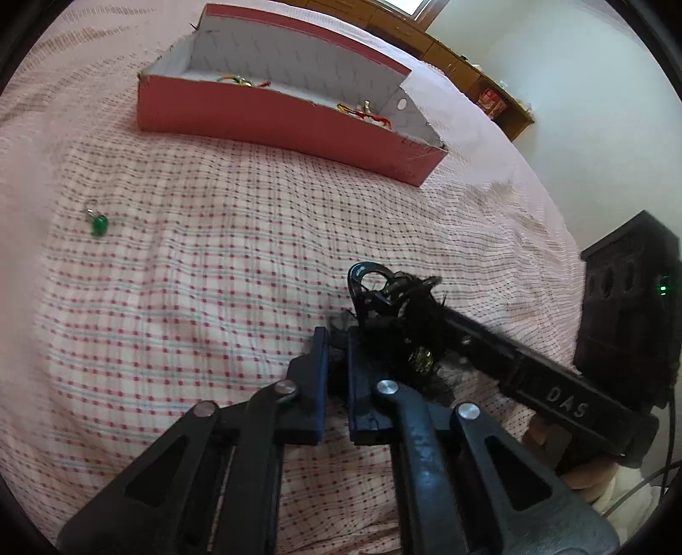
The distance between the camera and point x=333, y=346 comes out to 113 millimeters.
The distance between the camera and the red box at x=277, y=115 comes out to 173 millimeters.
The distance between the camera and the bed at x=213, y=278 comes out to 118 millimeters.
